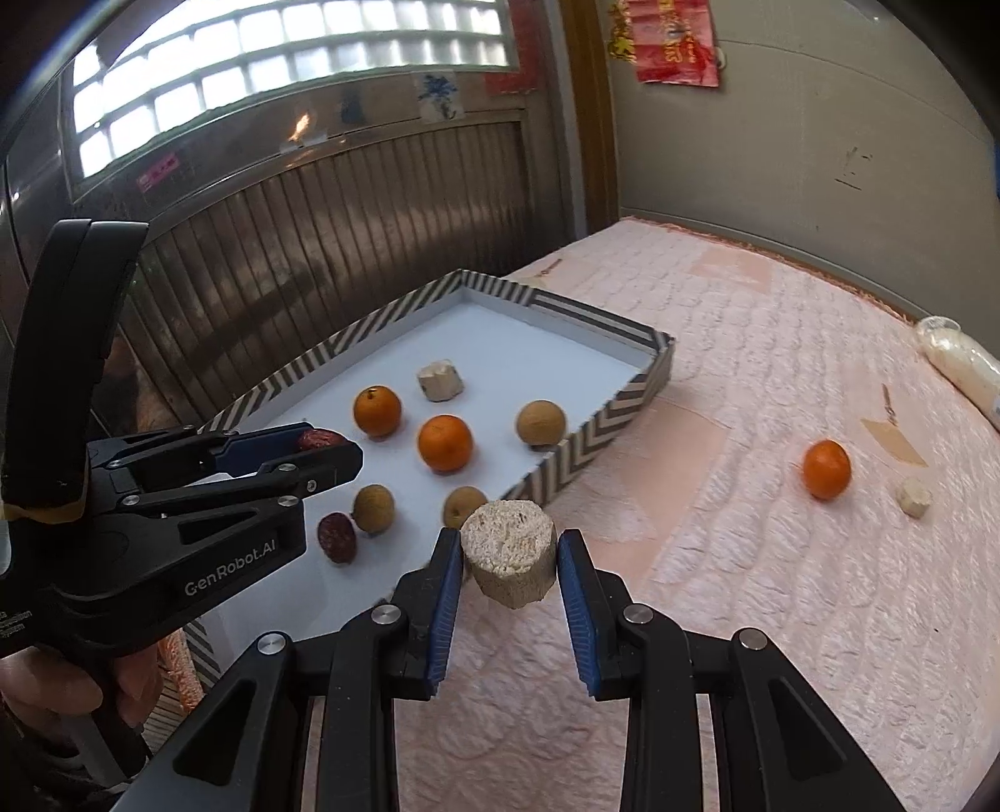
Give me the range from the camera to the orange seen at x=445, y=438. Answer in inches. Maybe 8.0 in.
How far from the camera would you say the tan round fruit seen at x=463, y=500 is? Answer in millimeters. 178 mm, roughly.
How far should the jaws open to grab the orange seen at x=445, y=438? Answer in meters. Best guess: 0.030 m.
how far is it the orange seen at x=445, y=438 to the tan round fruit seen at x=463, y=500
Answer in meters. That's roughly 0.041 m.
